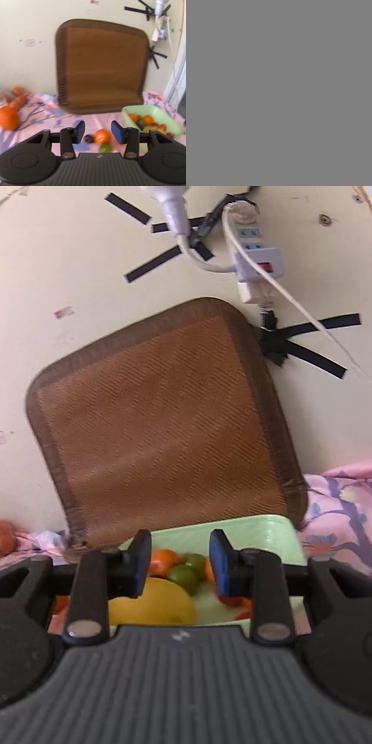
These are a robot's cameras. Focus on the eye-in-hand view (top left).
Say the depth of the green fruit at (105, 148).
approx. 20.5 cm
Next: the pink cloth at (42, 113) or the point at (103, 69), which is closer to the camera?
the pink cloth at (42, 113)
depth from camera for the point at (179, 66)
approx. 48.0 cm
The green tray at (174, 121): more than 10 cm from the lens or not?
yes
I'm wondering how far the pink cloth at (42, 113) is from the point at (97, 45).
approx. 29.4 cm
Determine whether the small dark plum at (89, 138) or the point at (178, 121) is closer to the camera.
the small dark plum at (89, 138)
Give the depth of the point at (84, 46) relative to the camera.
approx. 33.9 cm
